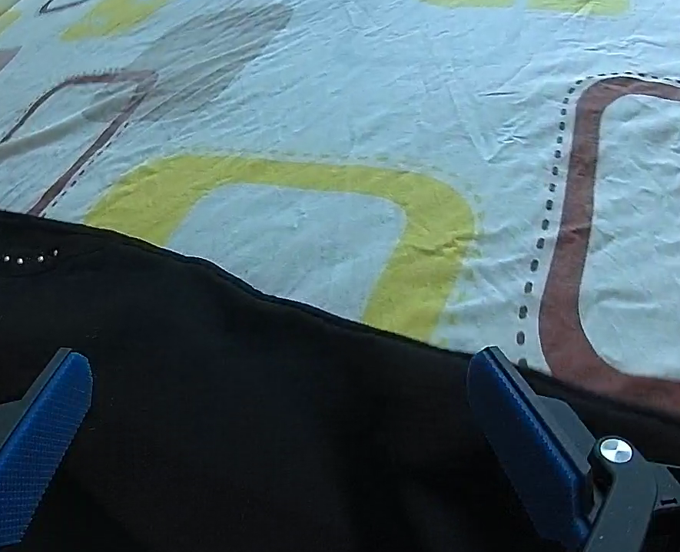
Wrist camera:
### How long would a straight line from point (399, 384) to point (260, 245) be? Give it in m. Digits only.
0.120

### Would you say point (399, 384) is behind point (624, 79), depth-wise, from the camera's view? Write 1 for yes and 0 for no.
0

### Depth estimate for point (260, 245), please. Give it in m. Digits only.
0.261

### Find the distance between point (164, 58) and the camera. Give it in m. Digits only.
0.424

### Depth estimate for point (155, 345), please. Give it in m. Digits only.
0.206

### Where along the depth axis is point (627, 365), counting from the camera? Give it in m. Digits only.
0.178

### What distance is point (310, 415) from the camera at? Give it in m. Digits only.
0.184

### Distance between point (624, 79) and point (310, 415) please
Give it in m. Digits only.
0.305

